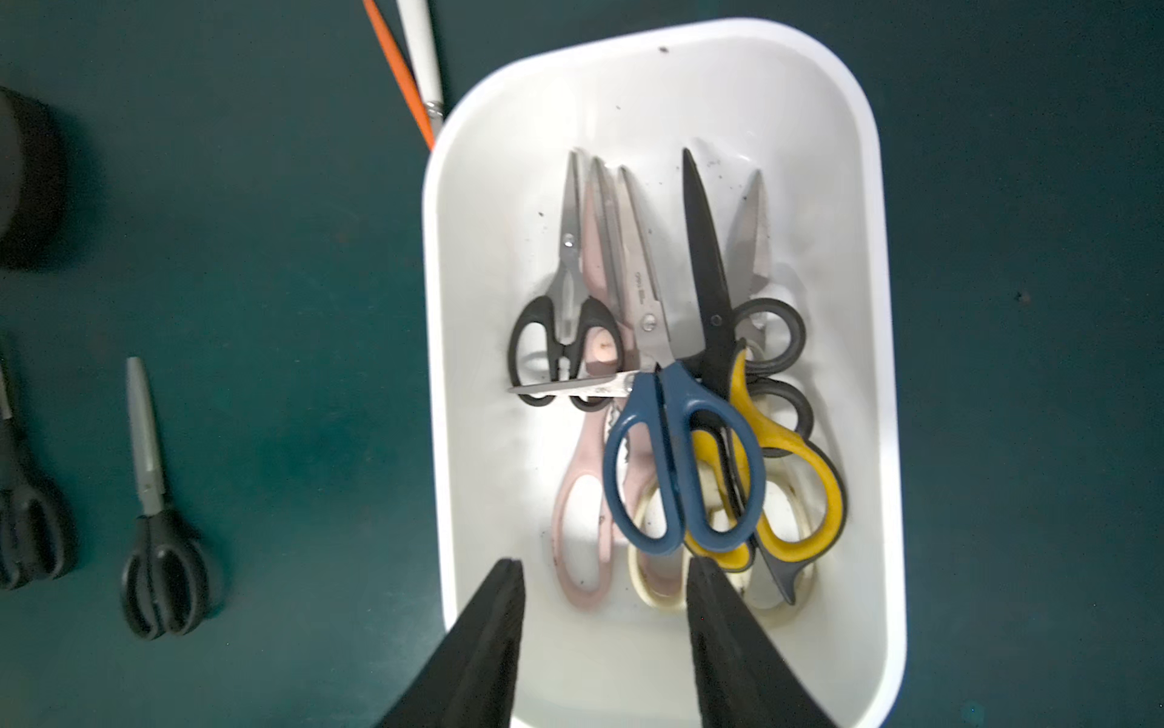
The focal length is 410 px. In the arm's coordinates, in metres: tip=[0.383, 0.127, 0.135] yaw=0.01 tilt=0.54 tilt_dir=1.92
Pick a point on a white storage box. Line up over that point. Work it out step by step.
White storage box: pixel (737, 89)
Going straight down, the gripper lands at: (642, 478)
Error right in the image ≈ 0.042 m
Error up in the image ≈ 0.161 m
Image right, in the arm's axes = (cos(yaw), sin(yaw)) = (cos(0.01), sin(0.01)) = (1.000, 0.010)
Image up, in the arm's axes = (-sin(yaw), cos(yaw)) = (-0.010, 1.000)
Move = error right × image right + error up × image up = 0.042 × (1.000, 0.010) + 0.161 × (-0.010, 1.000) = (0.040, 0.161) m
Target = tip + move = (0.383, 0.127) + (0.040, 0.161) = (0.423, 0.288) m
Length of the move = √(0.040² + 0.161²) = 0.166 m
Already lined up (within 0.02 m)? 0.166 ≥ 0.02, so no
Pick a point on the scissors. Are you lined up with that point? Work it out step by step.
Scissors: pixel (163, 574)
Going straight down, the gripper lands at: (642, 478)
Error right in the image ≈ -0.297 m
Error up in the image ≈ -0.070 m
Image right, in the arm's axes = (cos(yaw), sin(yaw)) = (cos(0.01), sin(0.01)) = (1.000, 0.010)
Image up, in the arm's axes = (-sin(yaw), cos(yaw)) = (-0.010, 1.000)
Move = error right × image right + error up × image up = -0.297 × (1.000, 0.010) + (-0.070) × (-0.010, 1.000) = (-0.296, -0.073) m
Target = tip + move = (0.383, 0.127) + (-0.296, -0.073) = (0.087, 0.054) m
Length of the move = √((-0.296)² + (-0.073)²) = 0.305 m
Lined up (within 0.02 m)? 0.305 ≥ 0.02, so no
